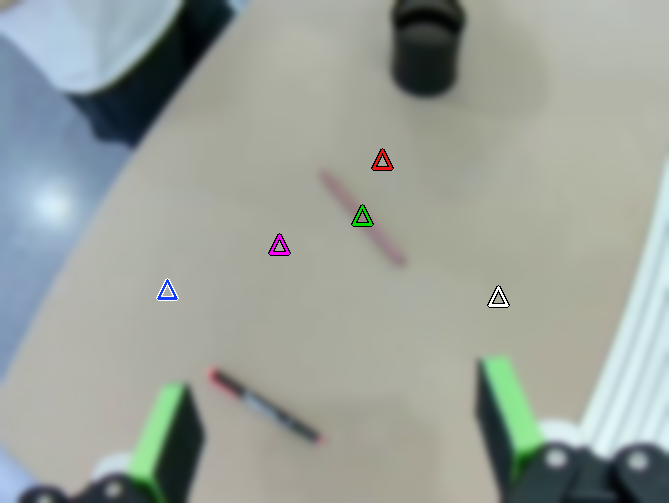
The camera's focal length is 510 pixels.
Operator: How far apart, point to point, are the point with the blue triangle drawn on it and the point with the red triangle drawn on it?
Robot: Estimated: 287 millimeters.
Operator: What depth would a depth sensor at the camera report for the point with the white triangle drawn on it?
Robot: Roughly 520 millimeters.
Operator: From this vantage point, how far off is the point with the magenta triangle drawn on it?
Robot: It's about 562 millimeters away.
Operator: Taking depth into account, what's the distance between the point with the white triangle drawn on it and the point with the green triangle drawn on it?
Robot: Best guess: 170 millimeters.
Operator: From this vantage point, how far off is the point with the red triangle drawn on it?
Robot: About 579 millimeters from the camera.
